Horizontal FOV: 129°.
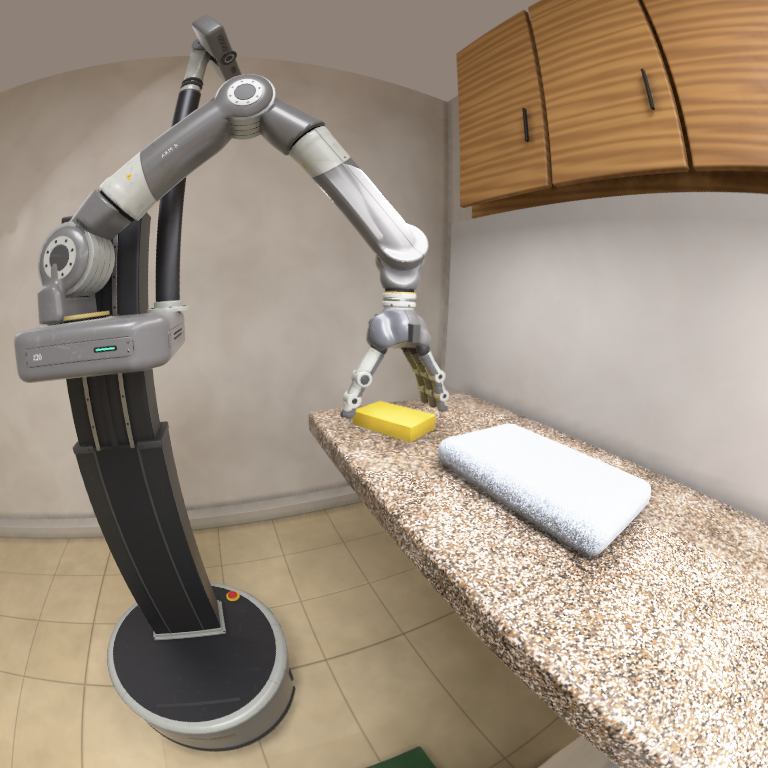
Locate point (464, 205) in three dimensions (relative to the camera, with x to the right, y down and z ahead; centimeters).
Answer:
(32.4, -71.9, 122.0)

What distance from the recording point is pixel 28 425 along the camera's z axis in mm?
1089

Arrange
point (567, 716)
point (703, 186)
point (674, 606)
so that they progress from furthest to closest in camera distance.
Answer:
point (703, 186) > point (674, 606) > point (567, 716)

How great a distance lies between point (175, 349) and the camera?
50.6cm

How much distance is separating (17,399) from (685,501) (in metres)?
2.48

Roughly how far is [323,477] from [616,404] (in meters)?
1.72

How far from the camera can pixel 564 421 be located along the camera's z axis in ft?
2.14

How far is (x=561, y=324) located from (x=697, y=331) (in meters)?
0.29

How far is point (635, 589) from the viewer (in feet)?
0.77

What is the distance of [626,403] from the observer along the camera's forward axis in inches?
20.34

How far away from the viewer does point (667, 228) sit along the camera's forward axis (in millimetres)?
392

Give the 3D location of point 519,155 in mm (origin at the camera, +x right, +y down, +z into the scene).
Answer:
(463, -781, 920)

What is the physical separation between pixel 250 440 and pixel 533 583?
168.3 cm

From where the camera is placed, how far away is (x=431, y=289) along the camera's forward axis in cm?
199.3

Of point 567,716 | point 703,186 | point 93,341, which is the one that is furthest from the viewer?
point 703,186

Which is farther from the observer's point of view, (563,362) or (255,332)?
(255,332)

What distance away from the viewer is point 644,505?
0.34 metres

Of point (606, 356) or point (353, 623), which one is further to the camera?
point (353, 623)

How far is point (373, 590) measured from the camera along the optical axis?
1.31 metres

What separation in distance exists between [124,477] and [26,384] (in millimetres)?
1363

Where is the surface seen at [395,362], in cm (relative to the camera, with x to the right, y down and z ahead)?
(6.8, -12.6, 200.1)

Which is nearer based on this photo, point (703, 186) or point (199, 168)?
point (703, 186)

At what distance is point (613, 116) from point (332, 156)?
0.82 m
